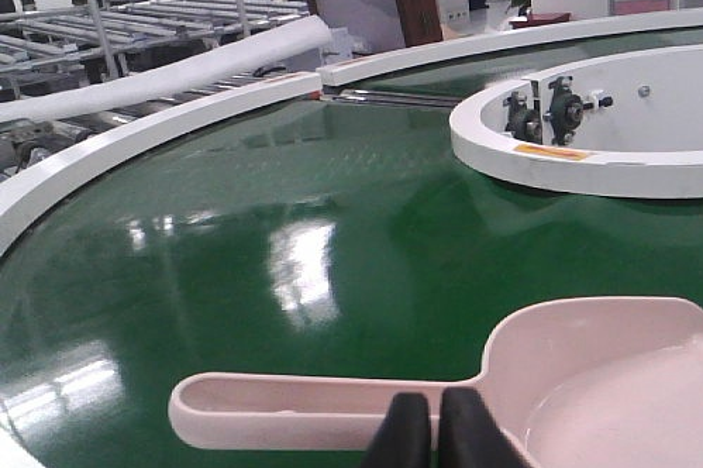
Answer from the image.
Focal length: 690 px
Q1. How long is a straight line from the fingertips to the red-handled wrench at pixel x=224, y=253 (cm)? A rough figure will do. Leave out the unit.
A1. no red-handled wrench visible

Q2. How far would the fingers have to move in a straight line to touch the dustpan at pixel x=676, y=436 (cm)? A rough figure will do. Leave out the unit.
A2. 26

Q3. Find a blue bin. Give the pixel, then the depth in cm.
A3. can't see any blue bin

